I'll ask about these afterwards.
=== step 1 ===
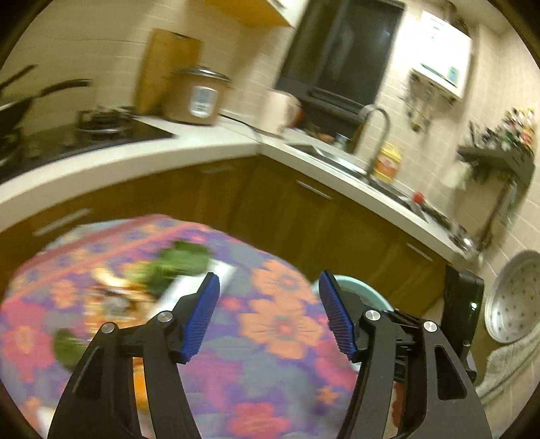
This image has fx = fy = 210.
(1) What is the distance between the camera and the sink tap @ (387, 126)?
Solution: 87 cm
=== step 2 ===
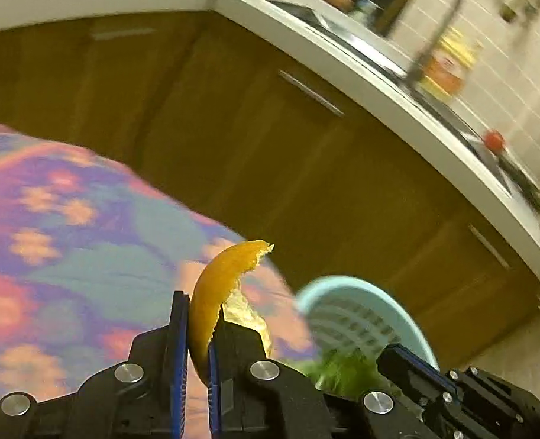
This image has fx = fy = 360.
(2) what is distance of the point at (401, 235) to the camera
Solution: 76 cm
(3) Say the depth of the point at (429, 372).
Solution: 19 cm
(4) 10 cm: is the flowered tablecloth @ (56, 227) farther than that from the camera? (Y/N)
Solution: Y
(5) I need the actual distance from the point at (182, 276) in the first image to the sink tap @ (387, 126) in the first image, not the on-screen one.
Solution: 111 cm
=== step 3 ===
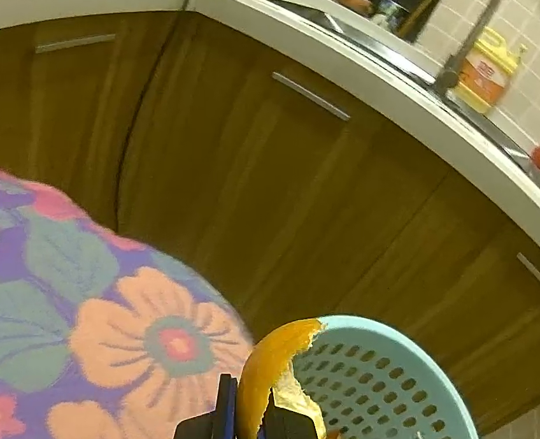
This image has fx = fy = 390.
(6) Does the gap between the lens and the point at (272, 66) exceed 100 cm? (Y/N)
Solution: N
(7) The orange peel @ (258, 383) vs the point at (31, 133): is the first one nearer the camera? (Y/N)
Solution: Y
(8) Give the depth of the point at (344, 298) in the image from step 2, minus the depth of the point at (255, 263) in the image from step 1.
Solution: 11 cm
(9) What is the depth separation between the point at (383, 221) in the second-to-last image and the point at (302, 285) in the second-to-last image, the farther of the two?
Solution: 17 cm
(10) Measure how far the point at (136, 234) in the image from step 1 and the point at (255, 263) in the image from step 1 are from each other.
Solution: 23 cm
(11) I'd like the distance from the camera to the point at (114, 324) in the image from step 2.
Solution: 22 cm
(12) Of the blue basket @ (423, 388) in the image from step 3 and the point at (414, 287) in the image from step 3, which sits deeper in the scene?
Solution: the point at (414, 287) in the image from step 3
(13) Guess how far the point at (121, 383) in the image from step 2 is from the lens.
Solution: 7 cm
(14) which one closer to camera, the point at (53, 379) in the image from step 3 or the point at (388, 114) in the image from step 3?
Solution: the point at (53, 379) in the image from step 3
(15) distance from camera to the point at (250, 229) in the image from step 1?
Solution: 100 cm
